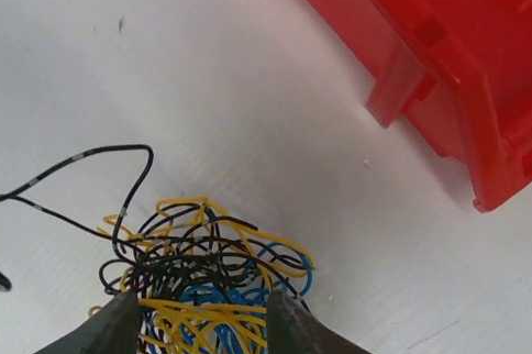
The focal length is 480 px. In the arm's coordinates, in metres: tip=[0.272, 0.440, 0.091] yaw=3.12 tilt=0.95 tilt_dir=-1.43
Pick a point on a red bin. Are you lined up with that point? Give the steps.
Red bin: pixel (511, 61)
Going straight down, the gripper lands at: (210, 300)
Offset right in the picture ≈ 0.116 m
Offset up in the picture ≈ 0.097 m
Picture right, in the arm's axes = (cos(yaw), sin(yaw)) = (cos(3.12), sin(3.12)) = (-1.000, 0.022)
Picture up, in the arm's axes = (-sin(yaw), cos(yaw)) = (-0.022, -1.000)
Move = offset right × picture right + offset up × picture up = 0.116 × (-1.000, 0.022) + 0.097 × (-0.022, -1.000) = (-0.118, -0.094) m
New position = tip + move = (0.272, 0.440) + (-0.118, -0.094) = (0.154, 0.346) m
Length of the move = √((-0.118)² + (-0.094)²) = 0.151 m
Lined up (within 0.02 m)? 0.151 ≥ 0.02, so no
